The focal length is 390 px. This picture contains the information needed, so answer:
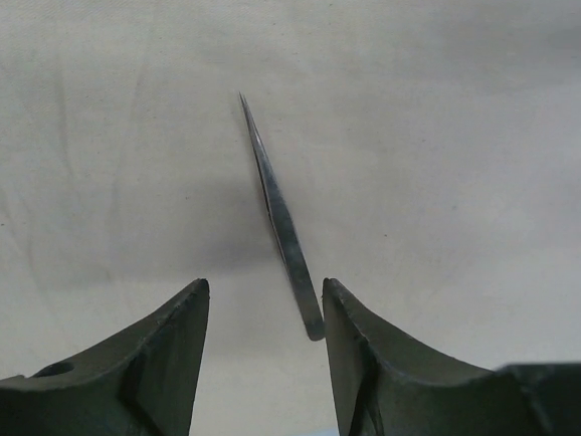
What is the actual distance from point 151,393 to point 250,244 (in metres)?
0.109

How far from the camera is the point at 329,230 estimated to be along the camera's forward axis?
18.9 centimetres

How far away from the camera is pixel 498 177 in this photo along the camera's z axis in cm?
19.5

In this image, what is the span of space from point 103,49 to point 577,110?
0.705 feet

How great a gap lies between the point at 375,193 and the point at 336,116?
0.042m

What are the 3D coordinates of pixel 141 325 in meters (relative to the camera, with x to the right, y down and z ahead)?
(-0.037, 0.027, 0.097)

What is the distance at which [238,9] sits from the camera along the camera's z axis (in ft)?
0.491

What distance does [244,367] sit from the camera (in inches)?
8.25

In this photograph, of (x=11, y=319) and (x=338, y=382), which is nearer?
(x=338, y=382)

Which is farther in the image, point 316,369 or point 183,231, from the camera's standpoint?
point 316,369

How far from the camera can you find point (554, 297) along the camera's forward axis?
23.1cm

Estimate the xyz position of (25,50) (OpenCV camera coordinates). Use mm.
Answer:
(-98, -62, 142)

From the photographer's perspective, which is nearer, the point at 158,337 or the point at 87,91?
the point at 158,337

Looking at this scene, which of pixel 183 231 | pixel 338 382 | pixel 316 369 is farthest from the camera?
pixel 316 369

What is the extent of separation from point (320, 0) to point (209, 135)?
0.069m

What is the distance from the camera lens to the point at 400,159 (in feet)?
0.600

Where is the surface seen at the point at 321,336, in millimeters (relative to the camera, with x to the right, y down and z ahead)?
(16, 63, 210)

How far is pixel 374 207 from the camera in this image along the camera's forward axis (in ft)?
0.621

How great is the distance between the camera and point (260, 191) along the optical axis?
17.7 cm

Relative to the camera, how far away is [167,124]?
0.160 m

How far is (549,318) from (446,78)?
6.46 inches

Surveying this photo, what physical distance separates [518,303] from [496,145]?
10.0 cm

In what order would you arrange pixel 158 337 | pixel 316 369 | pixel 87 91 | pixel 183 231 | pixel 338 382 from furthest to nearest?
1. pixel 316 369
2. pixel 183 231
3. pixel 87 91
4. pixel 338 382
5. pixel 158 337
